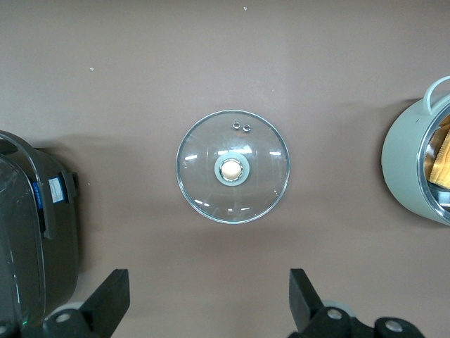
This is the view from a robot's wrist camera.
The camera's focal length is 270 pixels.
* **the lid at (233, 156) from fingertips, gripper axes:** Right 2.3cm / up 5.9cm / forward 38.0cm
